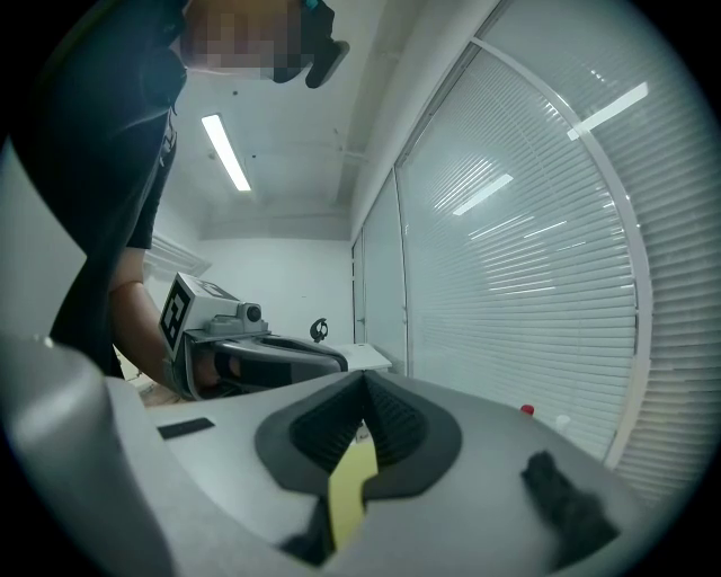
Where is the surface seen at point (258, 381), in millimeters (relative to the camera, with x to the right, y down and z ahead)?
(-75, 68, 102)

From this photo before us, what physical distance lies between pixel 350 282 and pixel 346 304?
437mm

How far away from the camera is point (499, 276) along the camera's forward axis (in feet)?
1.72

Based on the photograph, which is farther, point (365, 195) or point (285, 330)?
point (285, 330)

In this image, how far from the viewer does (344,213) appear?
3.47 meters

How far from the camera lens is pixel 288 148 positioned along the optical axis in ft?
6.67

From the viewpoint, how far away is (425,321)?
0.98 m

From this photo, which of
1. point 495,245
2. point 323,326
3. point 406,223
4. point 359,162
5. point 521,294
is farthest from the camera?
point 359,162

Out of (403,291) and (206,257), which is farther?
(206,257)

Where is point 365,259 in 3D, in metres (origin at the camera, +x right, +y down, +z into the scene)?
(0.040, -0.366, 2.271)

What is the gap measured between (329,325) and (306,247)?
1549 mm

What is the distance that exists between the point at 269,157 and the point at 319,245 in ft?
5.83

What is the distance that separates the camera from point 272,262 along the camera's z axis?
2988mm

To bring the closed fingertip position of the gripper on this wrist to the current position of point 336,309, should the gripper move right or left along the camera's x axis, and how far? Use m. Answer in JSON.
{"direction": "left", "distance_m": 0.475}

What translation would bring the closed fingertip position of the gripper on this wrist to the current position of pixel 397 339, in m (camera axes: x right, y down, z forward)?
(0.280, 0.365, 1.192)

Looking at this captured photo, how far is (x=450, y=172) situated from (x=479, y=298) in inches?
25.58

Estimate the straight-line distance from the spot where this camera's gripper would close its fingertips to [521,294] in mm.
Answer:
628

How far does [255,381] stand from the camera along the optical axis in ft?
0.33

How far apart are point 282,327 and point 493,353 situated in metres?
3.03

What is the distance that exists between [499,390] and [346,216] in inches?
143.12

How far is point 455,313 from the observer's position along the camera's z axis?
2.446 ft

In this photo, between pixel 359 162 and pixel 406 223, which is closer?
pixel 406 223

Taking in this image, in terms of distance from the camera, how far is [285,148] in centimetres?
202.1

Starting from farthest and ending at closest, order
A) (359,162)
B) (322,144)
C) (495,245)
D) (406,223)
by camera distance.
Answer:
(359,162) → (322,144) → (406,223) → (495,245)

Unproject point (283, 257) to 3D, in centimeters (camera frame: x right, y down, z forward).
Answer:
(-151.0, -56.0, 304.7)

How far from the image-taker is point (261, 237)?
3009 mm

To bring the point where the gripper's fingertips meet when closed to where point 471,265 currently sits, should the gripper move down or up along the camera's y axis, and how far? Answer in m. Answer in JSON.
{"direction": "up", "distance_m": 0.145}
